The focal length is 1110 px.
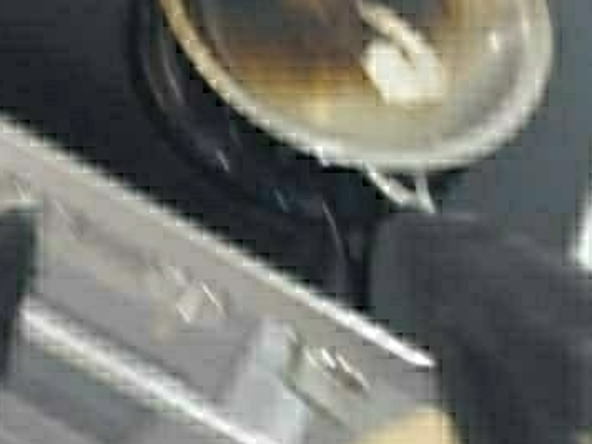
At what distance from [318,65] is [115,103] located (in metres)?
0.103

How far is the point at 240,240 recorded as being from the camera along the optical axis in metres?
0.481

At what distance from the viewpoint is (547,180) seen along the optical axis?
1.789ft

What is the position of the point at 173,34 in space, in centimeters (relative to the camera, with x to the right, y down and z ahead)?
(-5.7, -8.8, 51.5)

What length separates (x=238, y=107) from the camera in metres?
0.494

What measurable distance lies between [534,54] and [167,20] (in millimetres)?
176

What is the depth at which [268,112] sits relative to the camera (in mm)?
491

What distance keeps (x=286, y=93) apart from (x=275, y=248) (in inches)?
3.07

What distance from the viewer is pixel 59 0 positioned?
1.646 feet

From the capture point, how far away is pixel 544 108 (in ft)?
1.850

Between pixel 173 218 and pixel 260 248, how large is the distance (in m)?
0.040

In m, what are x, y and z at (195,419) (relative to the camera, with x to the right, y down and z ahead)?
(-0.061, 0.120, 0.672)

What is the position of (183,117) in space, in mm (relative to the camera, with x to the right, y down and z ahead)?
(-50, -47, 497)

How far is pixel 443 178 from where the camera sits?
0.523 meters

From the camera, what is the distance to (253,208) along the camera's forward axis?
489mm

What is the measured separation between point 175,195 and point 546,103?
8.00 inches

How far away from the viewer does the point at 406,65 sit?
0.544 metres

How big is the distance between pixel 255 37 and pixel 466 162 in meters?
0.116
